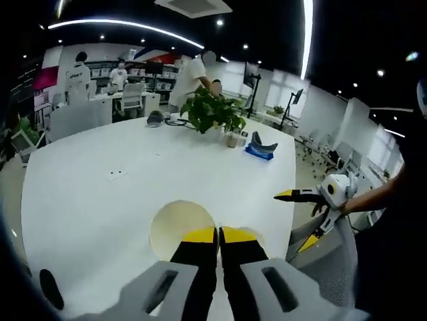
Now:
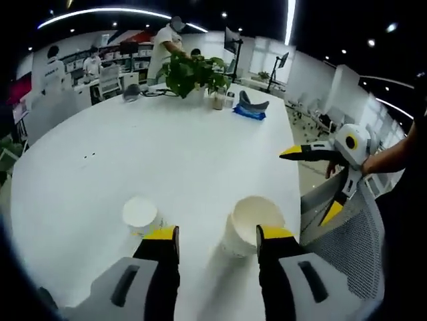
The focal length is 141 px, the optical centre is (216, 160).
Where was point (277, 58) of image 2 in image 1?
[292, 94]
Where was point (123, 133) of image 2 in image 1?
[147, 158]
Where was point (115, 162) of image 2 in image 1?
[140, 183]
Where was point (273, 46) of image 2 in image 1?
[289, 80]
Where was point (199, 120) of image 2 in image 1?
[213, 156]
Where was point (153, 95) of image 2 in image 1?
[174, 125]
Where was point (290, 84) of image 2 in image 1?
[303, 120]
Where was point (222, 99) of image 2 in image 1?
[236, 138]
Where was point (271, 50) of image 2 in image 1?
[287, 84]
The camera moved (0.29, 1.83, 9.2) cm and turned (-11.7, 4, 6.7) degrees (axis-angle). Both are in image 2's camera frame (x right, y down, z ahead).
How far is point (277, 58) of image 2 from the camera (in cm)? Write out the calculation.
Match in image 1: (292, 94)
Lens distortion: too large to triangulate
Estimated depth ≈ 213.3 cm
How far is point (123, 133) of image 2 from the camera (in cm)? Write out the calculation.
Match in image 1: (147, 158)
Lens distortion: too large to triangulate
Estimated depth ≈ 42.9 cm
